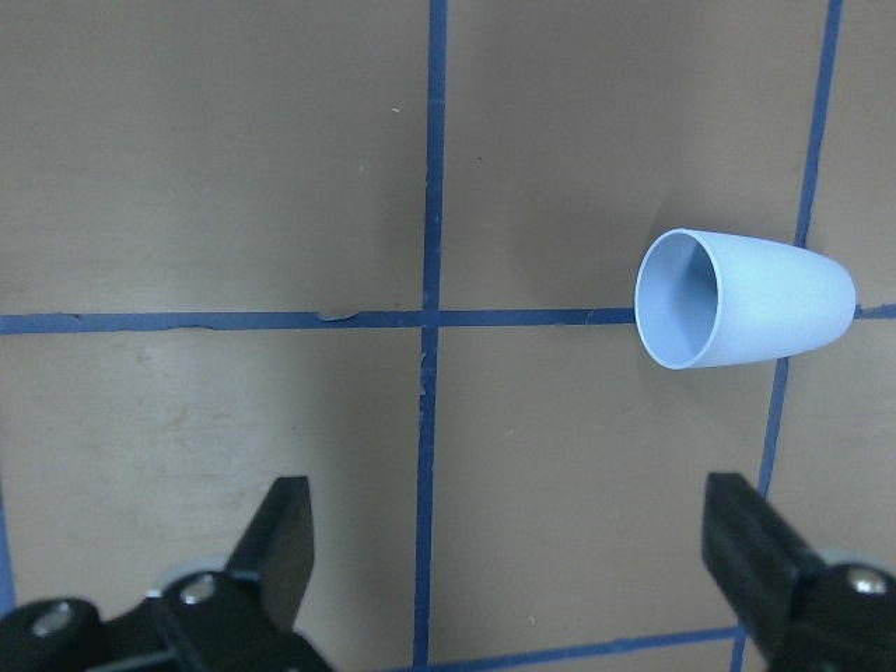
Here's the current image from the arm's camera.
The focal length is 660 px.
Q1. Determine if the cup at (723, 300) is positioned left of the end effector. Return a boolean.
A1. False

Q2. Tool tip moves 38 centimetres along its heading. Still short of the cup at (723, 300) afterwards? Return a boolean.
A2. False

